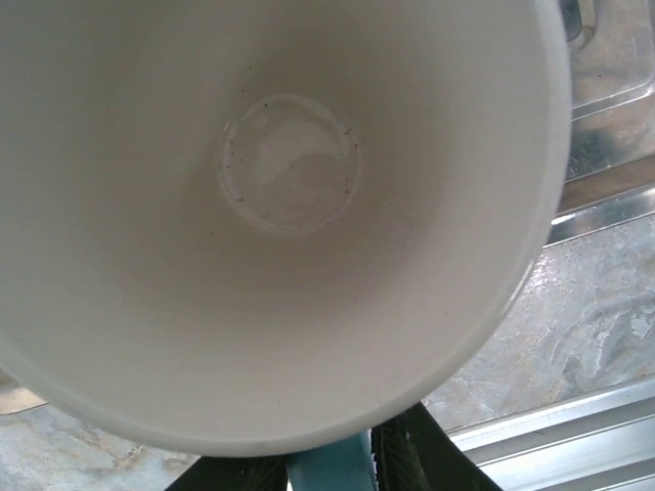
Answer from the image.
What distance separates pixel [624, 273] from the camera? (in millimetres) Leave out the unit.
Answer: 160
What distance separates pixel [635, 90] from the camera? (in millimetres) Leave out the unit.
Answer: 146
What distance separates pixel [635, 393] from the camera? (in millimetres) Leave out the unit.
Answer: 170
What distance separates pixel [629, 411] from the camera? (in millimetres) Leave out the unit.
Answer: 172
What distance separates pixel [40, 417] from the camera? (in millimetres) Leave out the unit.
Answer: 169
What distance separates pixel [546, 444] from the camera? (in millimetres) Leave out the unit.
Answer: 174
